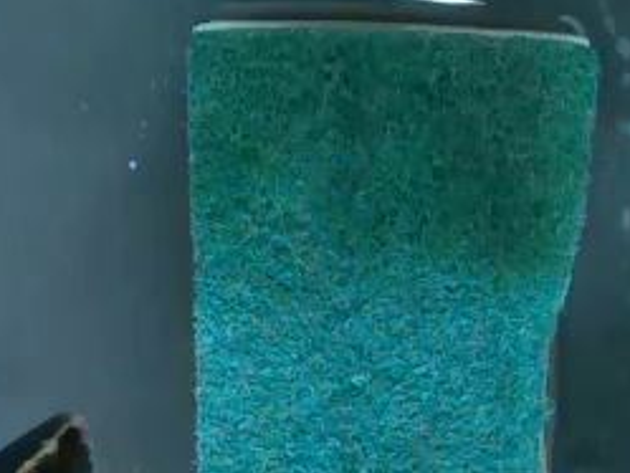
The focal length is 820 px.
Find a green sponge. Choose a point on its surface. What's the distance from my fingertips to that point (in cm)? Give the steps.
Where the fingertips would meet: at (363, 462), depth ≈ 9.5 cm
Green sponge: at (390, 140), depth ≈ 10.6 cm
Ahead = object depth - fingertip depth = 10.6 - 9.5 = 1.1 cm
Right of the fingertips ≈ 0.4 cm
Down from the fingertips ≈ -3.8 cm
Distance = √(ahead² + right² + down²) = √(1.1² + 0.4² + (-3.8)²) = 4.0 cm
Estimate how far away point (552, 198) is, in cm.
10.9
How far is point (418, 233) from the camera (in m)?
0.109
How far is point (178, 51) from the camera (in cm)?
13.8
